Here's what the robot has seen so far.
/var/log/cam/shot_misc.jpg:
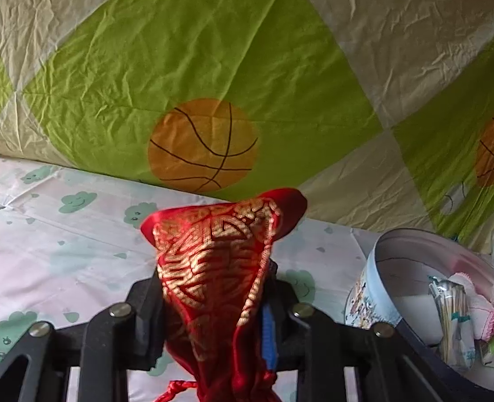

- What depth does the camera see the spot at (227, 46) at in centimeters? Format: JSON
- {"estimate_cm": 28.7}
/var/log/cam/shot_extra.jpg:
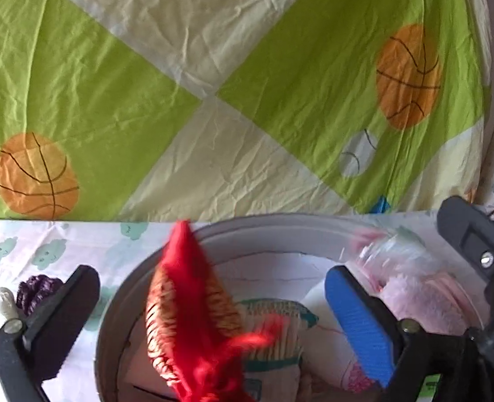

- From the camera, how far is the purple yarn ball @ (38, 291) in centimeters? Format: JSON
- {"estimate_cm": 19.0}
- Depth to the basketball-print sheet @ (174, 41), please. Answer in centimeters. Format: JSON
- {"estimate_cm": 24.9}
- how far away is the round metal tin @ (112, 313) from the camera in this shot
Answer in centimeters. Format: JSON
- {"estimate_cm": 15.0}
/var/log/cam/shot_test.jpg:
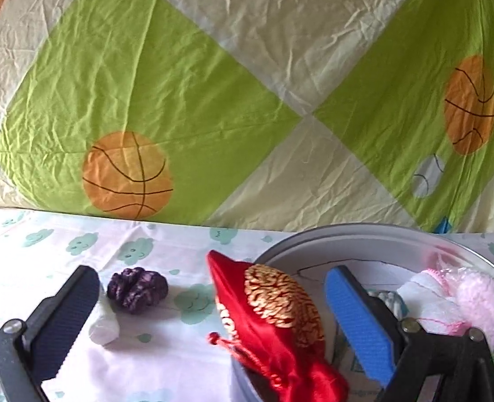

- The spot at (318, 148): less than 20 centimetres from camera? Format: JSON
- {"estimate": false}
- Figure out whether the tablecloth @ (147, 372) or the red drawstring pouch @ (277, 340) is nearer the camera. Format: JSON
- {"estimate": "red drawstring pouch"}
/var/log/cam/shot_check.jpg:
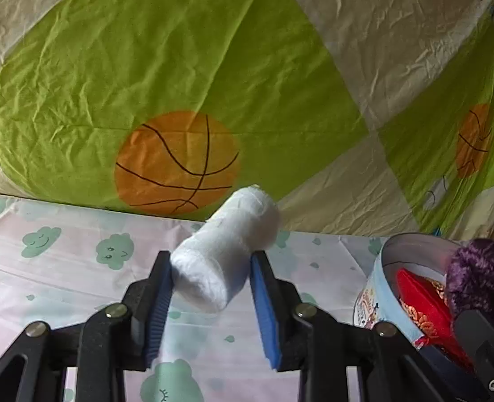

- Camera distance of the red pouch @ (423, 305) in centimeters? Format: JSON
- {"estimate_cm": 15.4}
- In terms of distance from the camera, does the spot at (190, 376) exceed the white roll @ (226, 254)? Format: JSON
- {"estimate": true}
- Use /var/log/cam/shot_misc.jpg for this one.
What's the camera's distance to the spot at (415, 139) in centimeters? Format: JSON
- {"estimate_cm": 36.5}
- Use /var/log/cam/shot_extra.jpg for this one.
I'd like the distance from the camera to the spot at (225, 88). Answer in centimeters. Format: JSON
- {"estimate_cm": 29.2}
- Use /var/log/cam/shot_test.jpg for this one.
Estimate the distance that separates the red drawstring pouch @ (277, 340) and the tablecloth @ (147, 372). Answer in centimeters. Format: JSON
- {"estimate_cm": 12.8}
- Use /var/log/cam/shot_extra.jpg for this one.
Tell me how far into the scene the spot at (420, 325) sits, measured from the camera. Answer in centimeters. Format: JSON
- {"estimate_cm": 7.0}
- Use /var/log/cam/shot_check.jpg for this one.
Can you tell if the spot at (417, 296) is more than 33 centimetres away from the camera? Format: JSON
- {"estimate": false}
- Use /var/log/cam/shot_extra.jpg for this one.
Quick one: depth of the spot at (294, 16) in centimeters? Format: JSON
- {"estimate_cm": 25.8}
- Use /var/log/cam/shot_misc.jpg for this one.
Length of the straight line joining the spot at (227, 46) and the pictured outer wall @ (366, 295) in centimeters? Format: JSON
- {"estimate_cm": 30.3}
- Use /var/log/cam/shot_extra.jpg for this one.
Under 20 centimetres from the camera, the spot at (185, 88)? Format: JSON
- {"estimate": false}
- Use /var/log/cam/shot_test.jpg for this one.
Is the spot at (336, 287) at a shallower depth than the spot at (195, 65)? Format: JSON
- {"estimate": true}
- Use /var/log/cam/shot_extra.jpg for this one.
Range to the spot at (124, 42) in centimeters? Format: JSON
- {"estimate_cm": 23.6}
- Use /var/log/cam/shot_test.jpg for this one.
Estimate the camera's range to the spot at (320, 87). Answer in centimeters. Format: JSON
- {"estimate_cm": 30.8}
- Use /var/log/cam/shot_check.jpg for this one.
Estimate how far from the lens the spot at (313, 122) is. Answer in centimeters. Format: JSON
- {"estimate_cm": 31.2}
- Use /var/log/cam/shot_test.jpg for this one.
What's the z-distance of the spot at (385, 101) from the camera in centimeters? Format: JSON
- {"estimate_cm": 32.8}
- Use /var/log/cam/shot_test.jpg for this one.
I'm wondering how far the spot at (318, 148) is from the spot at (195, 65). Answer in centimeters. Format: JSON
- {"estimate_cm": 19.2}
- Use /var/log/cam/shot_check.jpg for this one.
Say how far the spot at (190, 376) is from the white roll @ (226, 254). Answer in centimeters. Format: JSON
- {"estimate_cm": 12.5}
